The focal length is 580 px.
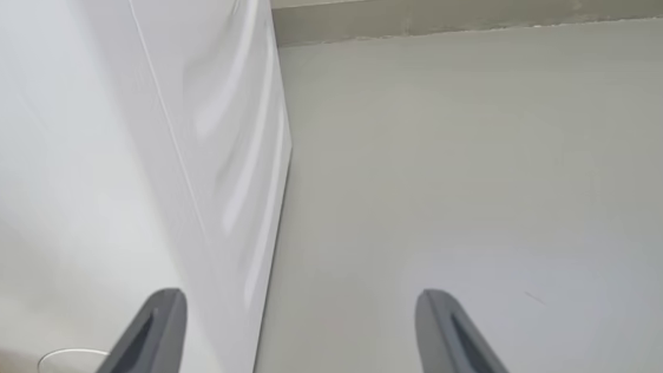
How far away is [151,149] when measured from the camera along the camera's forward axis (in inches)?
12.34

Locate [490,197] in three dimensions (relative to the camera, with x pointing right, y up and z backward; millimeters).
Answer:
(178, -14, -674)

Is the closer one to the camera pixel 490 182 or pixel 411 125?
pixel 490 182

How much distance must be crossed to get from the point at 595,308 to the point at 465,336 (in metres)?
0.503

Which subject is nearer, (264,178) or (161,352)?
(161,352)

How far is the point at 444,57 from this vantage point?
94.8 cm

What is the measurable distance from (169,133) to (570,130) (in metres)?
0.577

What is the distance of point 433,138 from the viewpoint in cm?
77.5

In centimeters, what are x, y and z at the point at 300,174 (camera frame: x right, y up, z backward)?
(-4.0, 1.5, -74.7)

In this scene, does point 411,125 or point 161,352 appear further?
point 411,125

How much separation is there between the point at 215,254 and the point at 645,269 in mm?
410

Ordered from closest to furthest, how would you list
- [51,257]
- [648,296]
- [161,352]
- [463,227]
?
[161,352]
[51,257]
[648,296]
[463,227]

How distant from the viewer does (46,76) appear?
0.266 metres

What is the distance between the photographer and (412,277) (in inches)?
23.23

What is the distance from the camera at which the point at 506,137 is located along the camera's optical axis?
763 mm

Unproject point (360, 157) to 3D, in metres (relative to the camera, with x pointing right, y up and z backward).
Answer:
(0.037, 0.036, -0.758)

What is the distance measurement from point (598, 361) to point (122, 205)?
40.7cm

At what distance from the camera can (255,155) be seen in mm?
555

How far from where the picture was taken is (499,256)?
0.604 m

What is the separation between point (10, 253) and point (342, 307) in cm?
31.8

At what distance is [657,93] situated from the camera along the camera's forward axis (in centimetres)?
80.1

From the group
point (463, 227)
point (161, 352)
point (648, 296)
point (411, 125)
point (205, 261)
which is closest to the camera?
point (161, 352)

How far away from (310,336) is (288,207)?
0.638ft
